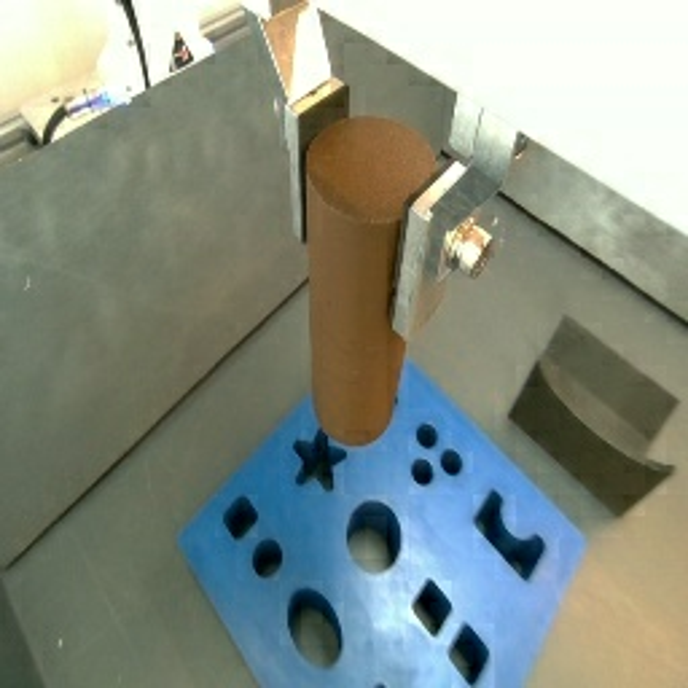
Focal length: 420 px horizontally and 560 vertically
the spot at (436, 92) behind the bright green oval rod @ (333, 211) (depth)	No bright green oval rod in this image
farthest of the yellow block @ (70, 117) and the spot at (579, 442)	Not in frame
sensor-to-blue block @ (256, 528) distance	0.329 metres
